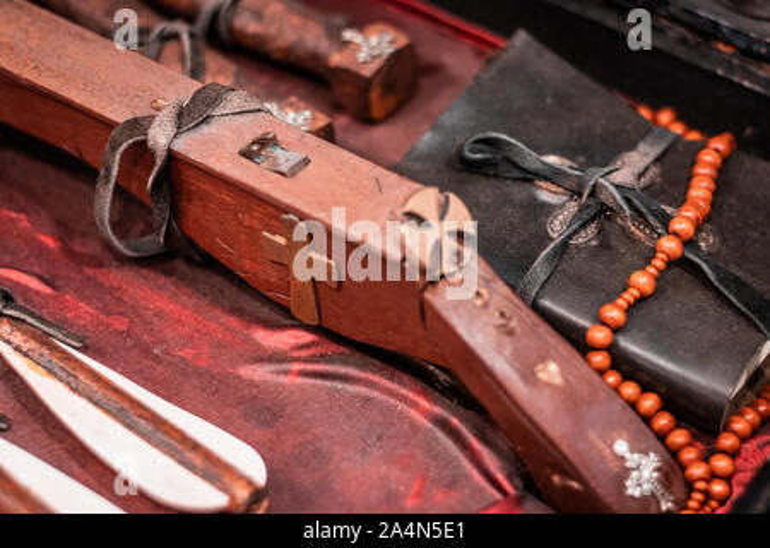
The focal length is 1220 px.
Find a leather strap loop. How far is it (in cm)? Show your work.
Position in the image: (158, 177)
Endpoints: (115, 249), (209, 84)
Apparent span = √((209 − 115)² + (249 − 84)²) = 190 px
True span ≈ 9.1 cm
Distance from the camera = focal length × true span ÷ apparent span = 1220 × 9.1 ÷ 190 = 58.4 cm
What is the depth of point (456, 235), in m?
0.53
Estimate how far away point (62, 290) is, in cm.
64.6
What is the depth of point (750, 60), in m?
0.68
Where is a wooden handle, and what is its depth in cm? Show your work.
Position in the image: (544, 399)
Endpoints: (438, 286), (651, 509)
Apparent span = √((651 − 438)² + (509 − 286)²) = 308 px
True span ≈ 13.1 cm
Distance from the camera = focal length × true span ÷ apparent span = 1220 × 13.1 ÷ 308 = 51.9 cm
